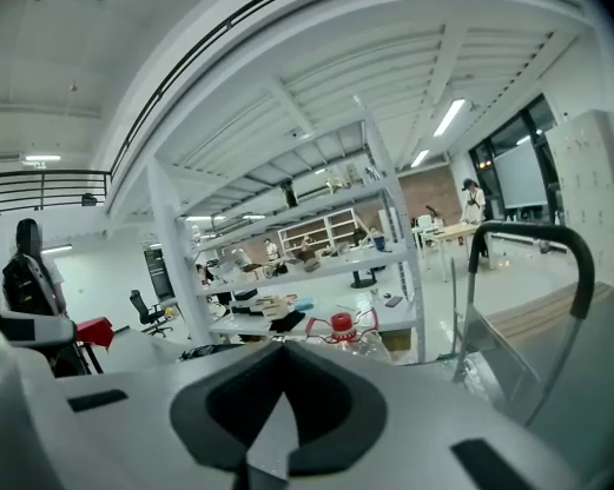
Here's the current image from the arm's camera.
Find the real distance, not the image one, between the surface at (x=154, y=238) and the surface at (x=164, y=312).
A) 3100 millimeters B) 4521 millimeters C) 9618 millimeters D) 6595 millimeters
A
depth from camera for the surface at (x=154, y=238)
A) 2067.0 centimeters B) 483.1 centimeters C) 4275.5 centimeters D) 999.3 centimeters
B
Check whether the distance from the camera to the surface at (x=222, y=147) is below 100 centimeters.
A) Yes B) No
B
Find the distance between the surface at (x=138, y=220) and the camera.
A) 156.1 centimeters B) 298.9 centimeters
B
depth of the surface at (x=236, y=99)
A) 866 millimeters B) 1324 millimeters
B
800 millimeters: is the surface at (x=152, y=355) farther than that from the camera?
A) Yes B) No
A
